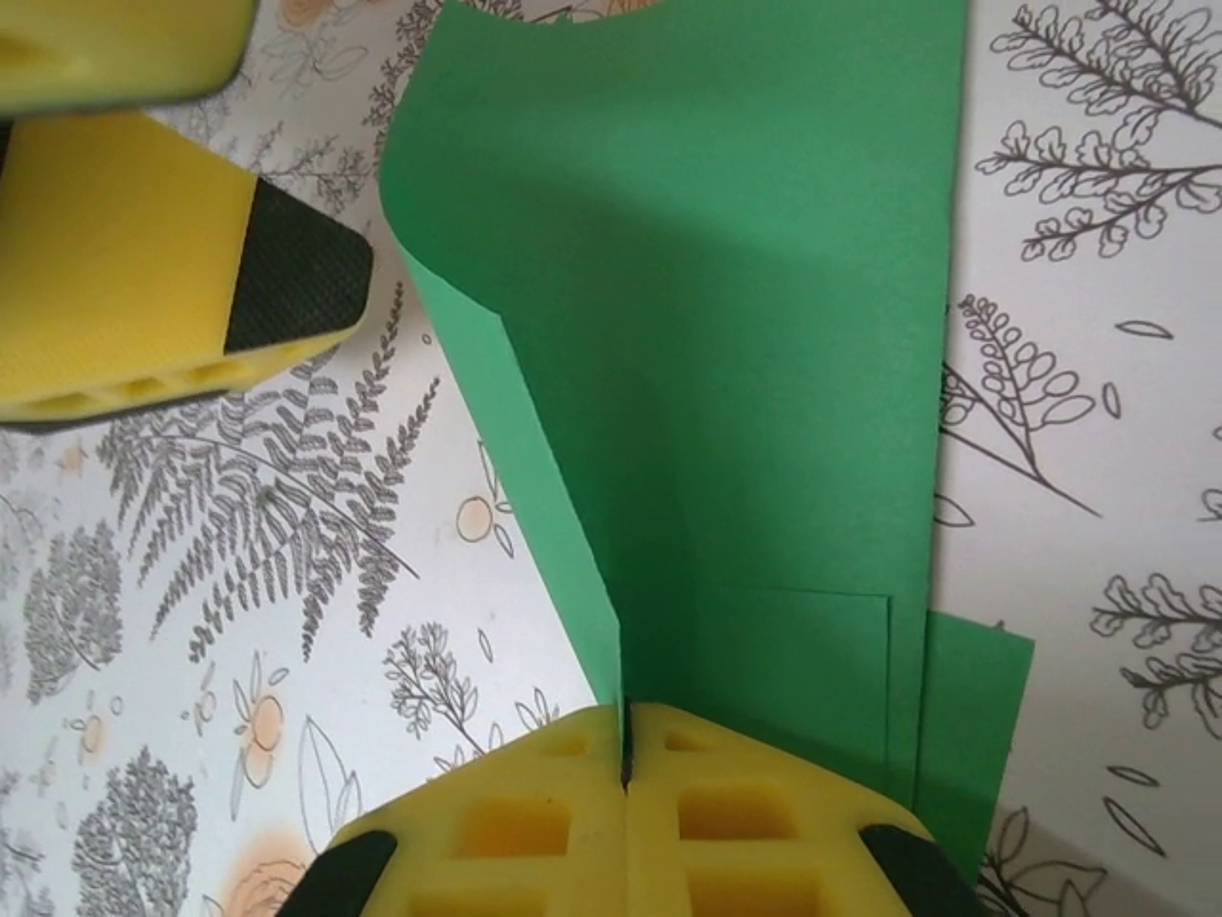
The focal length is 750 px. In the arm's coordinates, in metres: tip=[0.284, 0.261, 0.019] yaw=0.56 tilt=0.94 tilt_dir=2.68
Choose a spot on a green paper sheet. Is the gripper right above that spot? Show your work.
Green paper sheet: at (978, 663)
Going straight down, the gripper lands at: (658, 739)
Gap right in the image: about 0.042 m
Gap up in the image: about 0.008 m
Image right, in the arm's axes = (cos(yaw), sin(yaw)) = (cos(0.56), sin(0.56)) = (0.847, 0.531)
Image up, in the arm's axes = (-sin(yaw), cos(yaw)) = (-0.531, 0.847)
Move = gap right * image right + gap up * image up = 0.042 * (0.847, 0.531) + 0.008 * (-0.531, 0.847) = (0.031, 0.029) m
Goal = tip + move = (0.284, 0.261) + (0.031, 0.029) = (0.315, 0.290) m
Distance to move = sqrt(0.031^2 + 0.029^2) = 0.042 m
Lined up (within 0.02 m)? 0.042 >= 0.02, so no
